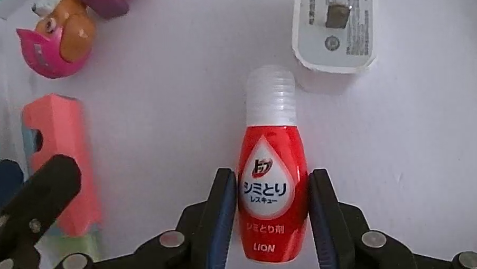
> Sorting the white charger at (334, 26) and the red bottle at (272, 160) by pixel row counted from the top, smallest first, which ends up first in the list: the red bottle at (272, 160) or the white charger?
the white charger
> If y coordinates were measured upward from the bottom edge of the photo, which of the red bottle at (272, 160) or the white charger would have the smaller y?
the red bottle
